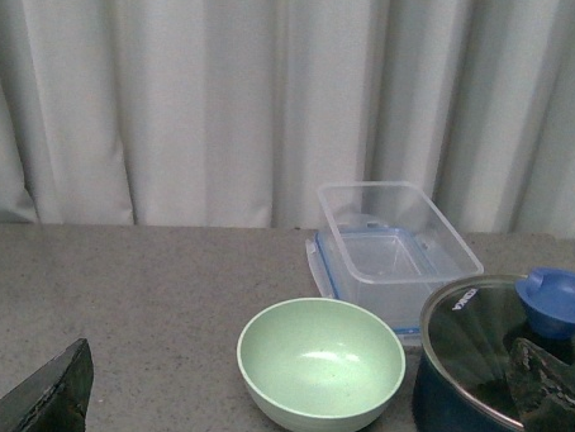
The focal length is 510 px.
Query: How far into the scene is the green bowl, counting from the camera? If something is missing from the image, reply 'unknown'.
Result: About 461 mm.
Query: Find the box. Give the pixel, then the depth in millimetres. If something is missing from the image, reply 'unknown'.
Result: column 394, row 238, 695 mm
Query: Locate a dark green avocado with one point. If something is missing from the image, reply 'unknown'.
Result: unknown
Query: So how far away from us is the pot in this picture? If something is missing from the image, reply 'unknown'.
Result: About 346 mm.
